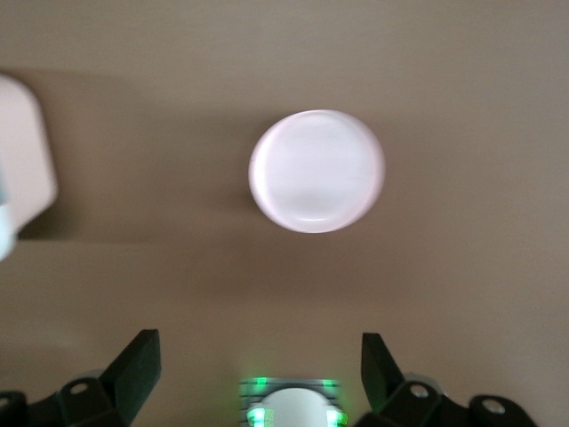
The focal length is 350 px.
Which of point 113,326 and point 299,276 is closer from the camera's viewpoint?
point 299,276

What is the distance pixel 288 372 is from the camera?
0.677 meters

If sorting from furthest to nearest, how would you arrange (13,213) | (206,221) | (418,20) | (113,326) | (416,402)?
(113,326) > (206,221) > (418,20) > (13,213) > (416,402)

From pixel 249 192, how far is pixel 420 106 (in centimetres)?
27.7

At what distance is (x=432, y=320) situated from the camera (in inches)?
24.79

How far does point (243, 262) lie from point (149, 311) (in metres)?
0.201

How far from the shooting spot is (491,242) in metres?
0.566

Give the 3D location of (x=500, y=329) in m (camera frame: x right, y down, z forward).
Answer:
(0.402, 0.214, 0.639)

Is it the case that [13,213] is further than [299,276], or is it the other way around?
[299,276]

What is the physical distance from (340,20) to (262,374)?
0.625 m

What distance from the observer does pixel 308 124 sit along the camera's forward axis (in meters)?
0.484

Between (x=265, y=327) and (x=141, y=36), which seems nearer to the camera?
(x=141, y=36)

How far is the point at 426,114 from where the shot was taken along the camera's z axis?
1.590 ft

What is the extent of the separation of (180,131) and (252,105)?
0.110 metres

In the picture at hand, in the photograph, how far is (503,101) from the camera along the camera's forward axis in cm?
47.9

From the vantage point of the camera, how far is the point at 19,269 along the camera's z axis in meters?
0.581

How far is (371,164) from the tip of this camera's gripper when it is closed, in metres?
0.390

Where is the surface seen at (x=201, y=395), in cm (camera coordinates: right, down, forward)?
(-17.5, 37.0, 70.2)

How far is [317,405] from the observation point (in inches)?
27.02

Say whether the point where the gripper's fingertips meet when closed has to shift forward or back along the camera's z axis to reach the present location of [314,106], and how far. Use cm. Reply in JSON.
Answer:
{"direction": "forward", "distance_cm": 31.6}

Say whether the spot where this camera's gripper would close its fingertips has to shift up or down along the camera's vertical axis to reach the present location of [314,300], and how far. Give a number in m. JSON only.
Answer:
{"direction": "down", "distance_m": 0.090}

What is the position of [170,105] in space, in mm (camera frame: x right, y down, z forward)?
(-162, -153, 478)

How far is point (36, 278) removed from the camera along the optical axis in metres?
0.589

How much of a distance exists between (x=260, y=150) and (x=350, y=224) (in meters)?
0.187

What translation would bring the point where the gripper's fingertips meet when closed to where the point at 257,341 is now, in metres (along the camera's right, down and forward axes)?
(-0.044, 0.177, 0.482)

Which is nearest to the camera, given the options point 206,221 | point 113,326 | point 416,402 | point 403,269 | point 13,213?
point 416,402

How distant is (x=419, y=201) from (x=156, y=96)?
1.367 ft
